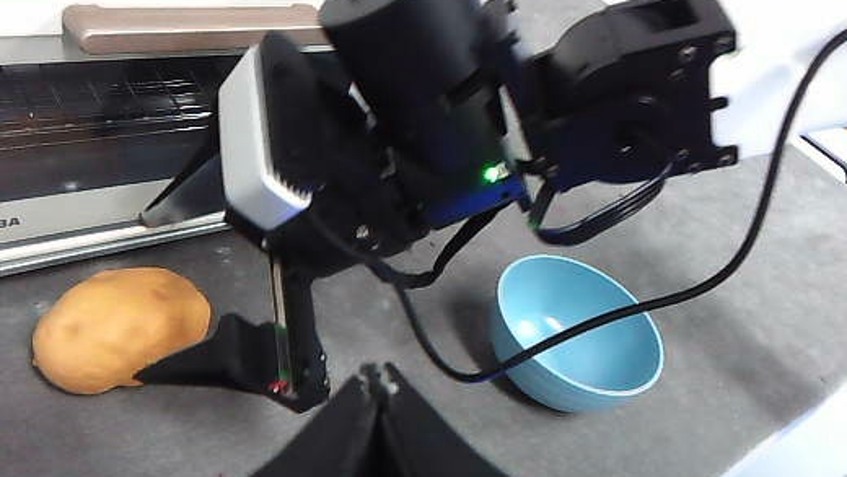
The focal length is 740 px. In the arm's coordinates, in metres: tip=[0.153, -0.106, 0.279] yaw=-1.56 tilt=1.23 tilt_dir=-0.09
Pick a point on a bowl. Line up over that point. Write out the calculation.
Bowl: pixel (590, 365)
Going straight down, the gripper lands: below the picture
Offset right in the picture ≈ 0.229 m
Offset up in the picture ≈ 0.266 m
Picture right, in the arm's axes = (cos(yaw), sin(yaw)) = (cos(-1.56), sin(-1.56)) = (0.011, -1.000)
Picture up, in the arm's axes = (-sin(yaw), cos(yaw)) = (1.000, 0.011)
Move = offset right · picture right + offset up · picture up = 0.229 · (0.011, -1.000) + 0.266 · (1.000, 0.011) = (0.269, -0.226) m
Goal = tip + move = (0.153, -0.106) + (0.269, -0.226) = (0.422, -0.332) m
Distance to move = √(0.269² + (-0.226)²) = 0.351 m
Already lined up (within 0.02 m)? 0.351 ≥ 0.02, so no
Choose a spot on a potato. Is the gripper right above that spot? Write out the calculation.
Potato: pixel (122, 326)
Going straight down, the gripper lands: below the picture
Offset right in the picture ≈ -0.079 m
Offset up in the picture ≈ 0.193 m
Picture right, in the arm's axes = (cos(yaw), sin(yaw)) = (cos(-1.56), sin(-1.56)) = (0.011, -1.000)
Picture up, in the arm's axes = (-sin(yaw), cos(yaw)) = (1.000, 0.011)
Move = offset right · picture right + offset up · picture up = -0.079 · (0.011, -1.000) + 0.193 · (1.000, 0.011) = (0.192, 0.081) m
Goal = tip + move = (0.153, -0.106) + (0.192, 0.081) = (0.345, -0.025) m
Distance to move = √(0.192² + 0.081²) = 0.208 m
Lined up (within 0.02 m)? 0.208 ≥ 0.02, so no
